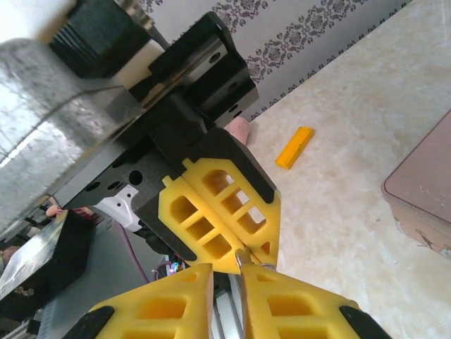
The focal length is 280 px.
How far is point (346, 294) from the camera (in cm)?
33.4
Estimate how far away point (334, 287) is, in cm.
34.7
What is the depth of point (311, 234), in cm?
40.8
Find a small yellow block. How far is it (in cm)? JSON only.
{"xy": [303, 135], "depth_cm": 51.9}
